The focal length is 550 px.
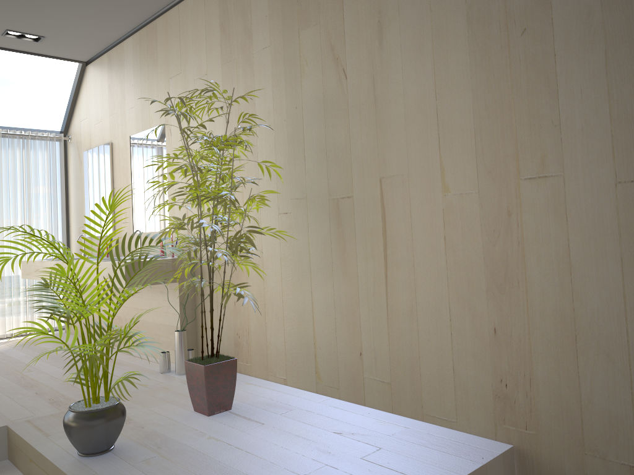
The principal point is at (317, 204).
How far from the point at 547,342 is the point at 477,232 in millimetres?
516

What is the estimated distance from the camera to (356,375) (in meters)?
2.88

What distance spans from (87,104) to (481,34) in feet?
14.6

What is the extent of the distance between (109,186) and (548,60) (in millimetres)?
4137

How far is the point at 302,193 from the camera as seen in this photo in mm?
3184

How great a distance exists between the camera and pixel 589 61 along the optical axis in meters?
2.02

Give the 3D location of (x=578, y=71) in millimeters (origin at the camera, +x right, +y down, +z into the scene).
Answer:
(979, -499, 2050)

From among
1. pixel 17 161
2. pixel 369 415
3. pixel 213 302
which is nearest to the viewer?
pixel 369 415

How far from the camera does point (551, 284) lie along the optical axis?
213 centimetres

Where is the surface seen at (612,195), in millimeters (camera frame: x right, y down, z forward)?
(1059, -32, 1967)

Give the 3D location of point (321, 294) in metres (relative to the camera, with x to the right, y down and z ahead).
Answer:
(0.03, 0.50, 3.07)

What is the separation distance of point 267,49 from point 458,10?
1.37m

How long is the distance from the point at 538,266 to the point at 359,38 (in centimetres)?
146

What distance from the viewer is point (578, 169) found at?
2.05 m

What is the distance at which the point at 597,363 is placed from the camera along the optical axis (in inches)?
78.9

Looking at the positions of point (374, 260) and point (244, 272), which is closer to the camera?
point (374, 260)

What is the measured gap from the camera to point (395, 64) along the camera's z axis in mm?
2682

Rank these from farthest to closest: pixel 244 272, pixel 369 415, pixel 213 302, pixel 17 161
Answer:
pixel 17 161 > pixel 213 302 > pixel 244 272 > pixel 369 415

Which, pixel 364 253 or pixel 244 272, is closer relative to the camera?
pixel 364 253

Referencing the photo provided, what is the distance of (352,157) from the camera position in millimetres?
2893

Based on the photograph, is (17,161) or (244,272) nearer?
(244,272)

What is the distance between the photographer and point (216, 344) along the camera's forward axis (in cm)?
385

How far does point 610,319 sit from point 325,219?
1.51 m
